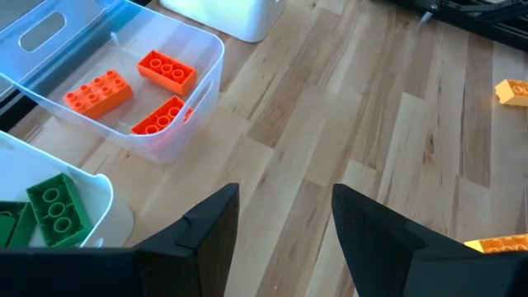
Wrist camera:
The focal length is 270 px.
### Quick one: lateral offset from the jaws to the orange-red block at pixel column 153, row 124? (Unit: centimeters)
13.7 centimeters to the left

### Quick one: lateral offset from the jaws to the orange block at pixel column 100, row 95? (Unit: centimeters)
19.9 centimeters to the left

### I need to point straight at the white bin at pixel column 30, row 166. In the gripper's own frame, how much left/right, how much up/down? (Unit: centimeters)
25.7 centimeters to the left, then 5.4 centimeters down

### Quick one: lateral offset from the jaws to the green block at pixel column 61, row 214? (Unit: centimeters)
19.5 centimeters to the left

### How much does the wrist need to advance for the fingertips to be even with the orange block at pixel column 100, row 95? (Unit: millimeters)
208 millimeters

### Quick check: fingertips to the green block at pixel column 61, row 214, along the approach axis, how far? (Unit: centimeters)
10.7 centimeters

